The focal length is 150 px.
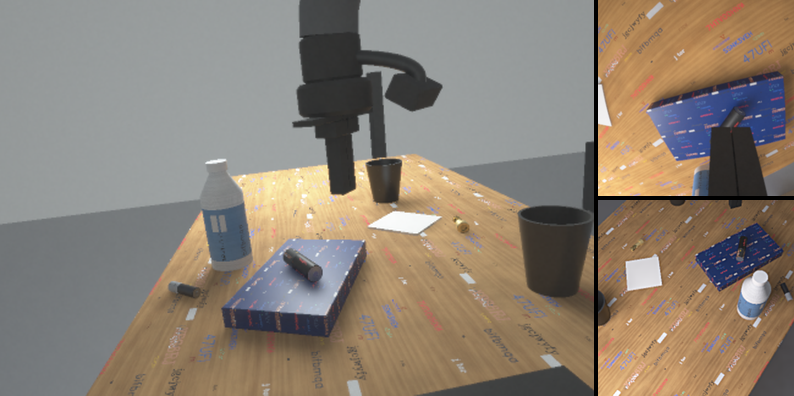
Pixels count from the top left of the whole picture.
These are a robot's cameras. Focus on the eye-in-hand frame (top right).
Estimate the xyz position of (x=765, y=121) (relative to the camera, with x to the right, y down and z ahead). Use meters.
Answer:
(0.107, 0.036, 0.220)

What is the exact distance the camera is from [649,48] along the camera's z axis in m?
0.217

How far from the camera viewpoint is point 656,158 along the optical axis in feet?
1.050

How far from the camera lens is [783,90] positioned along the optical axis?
7.64 inches

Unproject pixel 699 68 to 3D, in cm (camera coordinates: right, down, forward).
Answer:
(0.5, -4.3, 22.2)

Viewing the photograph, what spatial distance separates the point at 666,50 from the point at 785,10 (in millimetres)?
179

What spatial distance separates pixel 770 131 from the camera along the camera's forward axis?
0.744ft

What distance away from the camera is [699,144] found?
0.254 m

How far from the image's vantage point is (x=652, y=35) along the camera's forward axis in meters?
0.208

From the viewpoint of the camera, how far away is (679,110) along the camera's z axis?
228mm

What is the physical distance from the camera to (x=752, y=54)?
203mm

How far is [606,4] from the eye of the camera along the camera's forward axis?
7.46 inches

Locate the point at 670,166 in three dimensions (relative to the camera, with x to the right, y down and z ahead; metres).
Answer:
(-0.062, 0.154, 0.327)
